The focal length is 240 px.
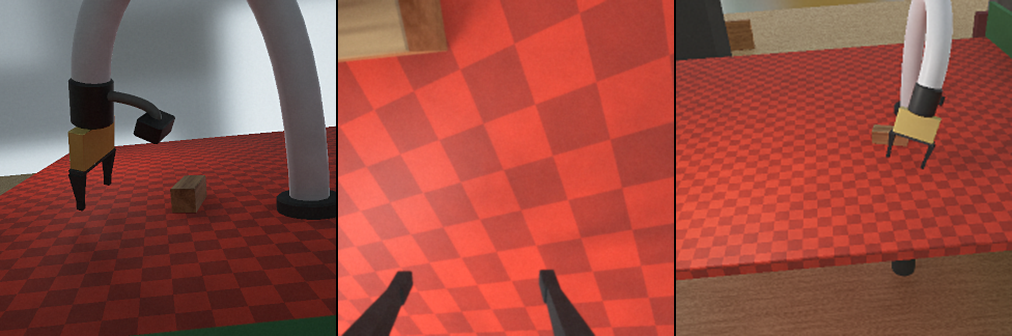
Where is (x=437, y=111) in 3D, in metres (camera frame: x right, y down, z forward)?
(-0.038, -0.031, 0.133)

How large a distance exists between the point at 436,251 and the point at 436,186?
5.9 centimetres

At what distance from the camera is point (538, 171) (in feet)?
0.455

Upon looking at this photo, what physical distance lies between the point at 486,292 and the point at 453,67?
0.168m

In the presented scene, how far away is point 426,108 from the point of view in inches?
5.23

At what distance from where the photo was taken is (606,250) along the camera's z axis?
155 mm

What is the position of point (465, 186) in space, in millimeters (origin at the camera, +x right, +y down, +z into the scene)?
(-26, 12, 152)

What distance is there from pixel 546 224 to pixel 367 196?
127mm

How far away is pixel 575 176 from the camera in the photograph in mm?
136

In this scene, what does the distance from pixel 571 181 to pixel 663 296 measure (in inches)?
4.15

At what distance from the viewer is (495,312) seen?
0.203m

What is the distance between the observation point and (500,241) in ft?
0.548

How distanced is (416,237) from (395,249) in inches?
1.06

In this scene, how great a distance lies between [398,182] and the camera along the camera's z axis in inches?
6.28

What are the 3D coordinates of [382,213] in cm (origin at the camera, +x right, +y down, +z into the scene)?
(-9.1, 3.3, 17.5)

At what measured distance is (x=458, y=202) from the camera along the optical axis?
0.519ft

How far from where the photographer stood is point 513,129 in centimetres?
13.0
